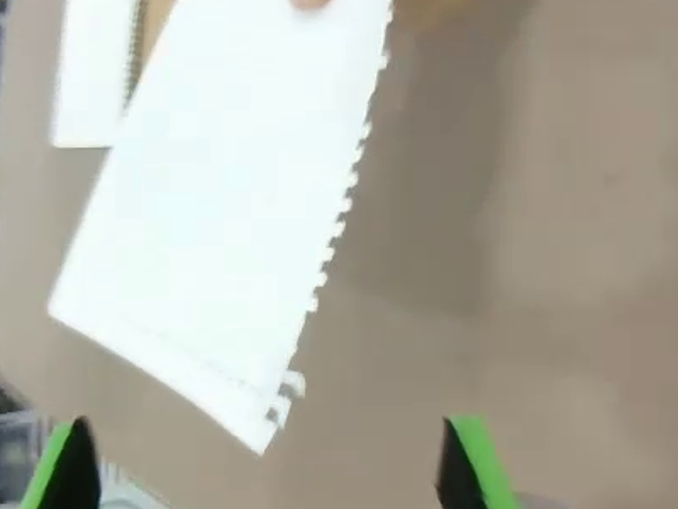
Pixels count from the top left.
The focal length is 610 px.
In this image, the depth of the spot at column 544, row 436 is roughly 33.7 centimeters.
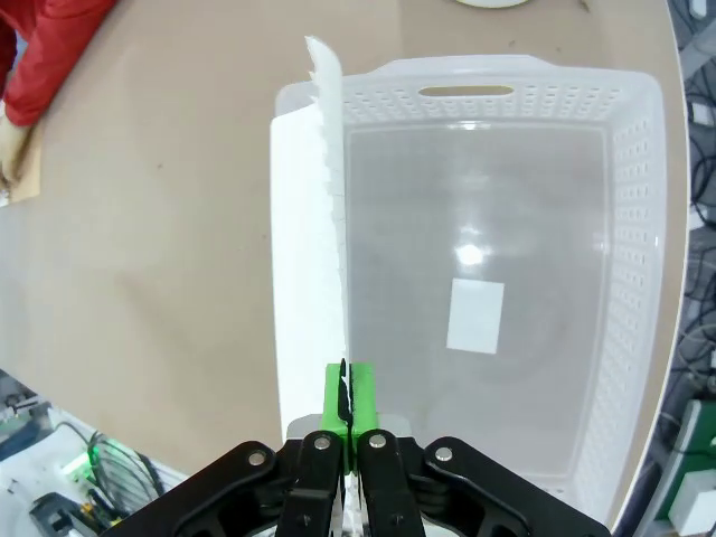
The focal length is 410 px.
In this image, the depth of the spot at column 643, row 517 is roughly 89.3 centimeters.
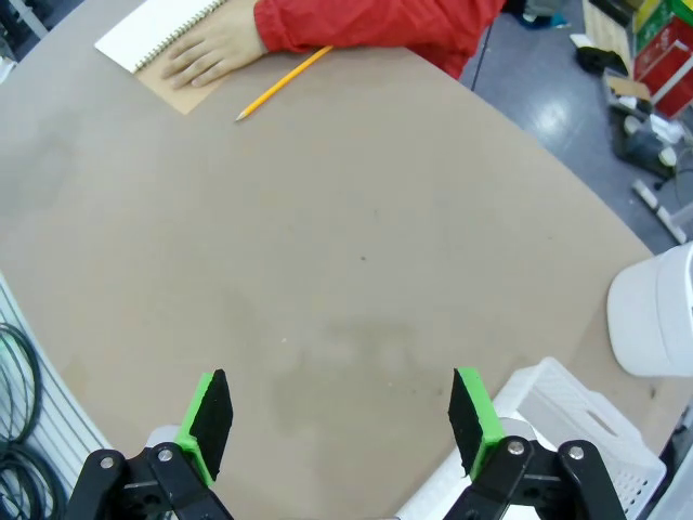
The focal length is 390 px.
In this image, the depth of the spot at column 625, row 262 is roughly 39.2 centimeters.
